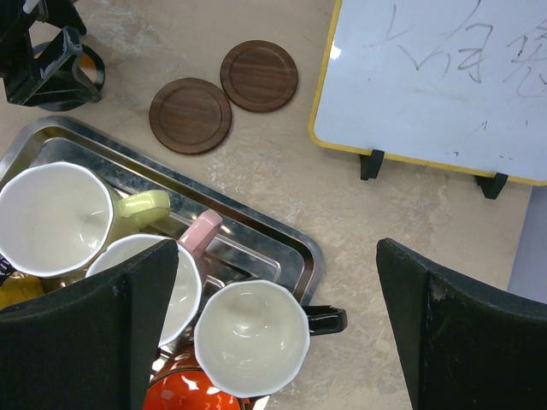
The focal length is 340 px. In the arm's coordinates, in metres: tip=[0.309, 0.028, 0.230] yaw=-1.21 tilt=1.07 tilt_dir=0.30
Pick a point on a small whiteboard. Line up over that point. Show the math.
Small whiteboard: at (435, 78)
Spot straight below the gripper: (256, 258)
Error right in the image ≈ 0.176 m
Error up in the image ≈ 0.176 m
Image right, in the arm's axes = (cos(yaw), sin(yaw)) = (cos(-1.21), sin(-1.21)) = (0.353, -0.936)
Image up, in the arm's axes = (-sin(yaw), cos(yaw)) = (0.936, 0.353)
Move = error right × image right + error up × image up = 0.176 × (0.353, -0.936) + 0.176 × (0.936, 0.353) = (0.227, -0.103) m
Target = tip + move = (0.309, 0.028) + (0.227, -0.103) = (0.536, -0.075) m
Length of the move = √(0.227² + (-0.103)²) = 0.249 m
Lined up before moving (within 0.02 m)? 0.249 ≥ 0.02, so no
